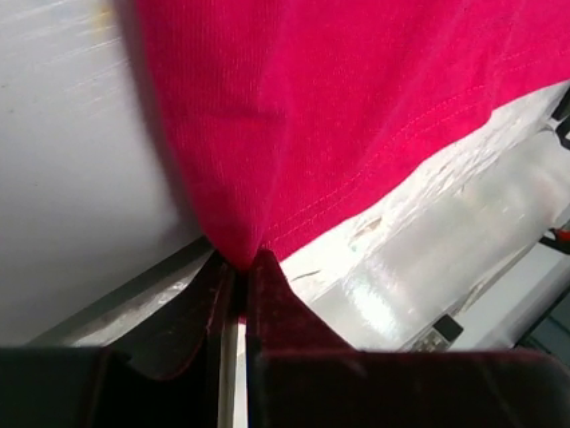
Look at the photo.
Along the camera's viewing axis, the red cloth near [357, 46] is 13 cm out.
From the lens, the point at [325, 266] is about 23 cm away.
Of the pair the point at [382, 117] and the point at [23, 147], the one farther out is the point at [382, 117].
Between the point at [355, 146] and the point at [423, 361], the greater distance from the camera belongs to the point at [355, 146].
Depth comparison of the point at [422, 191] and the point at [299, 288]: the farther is the point at [422, 191].
